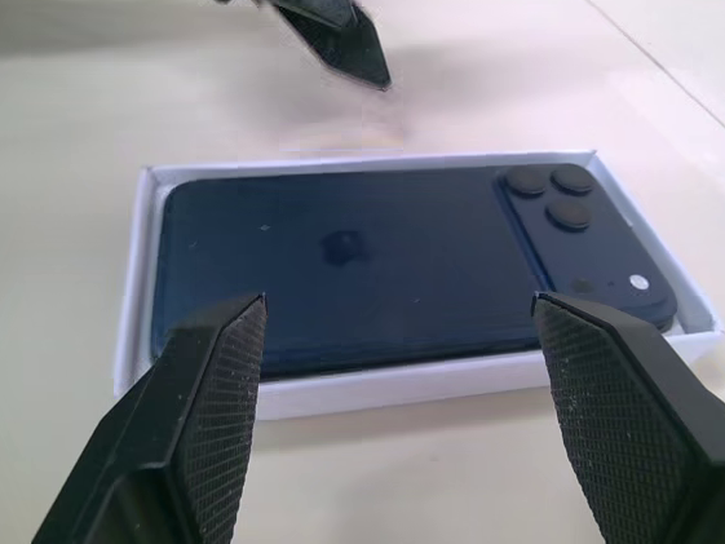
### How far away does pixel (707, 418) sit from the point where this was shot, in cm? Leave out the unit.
6.1

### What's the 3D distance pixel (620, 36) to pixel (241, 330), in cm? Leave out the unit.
34.8

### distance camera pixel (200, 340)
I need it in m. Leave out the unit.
0.072

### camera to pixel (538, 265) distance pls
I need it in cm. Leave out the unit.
17.1

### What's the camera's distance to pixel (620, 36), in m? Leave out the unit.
0.329

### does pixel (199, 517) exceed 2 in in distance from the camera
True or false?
True.

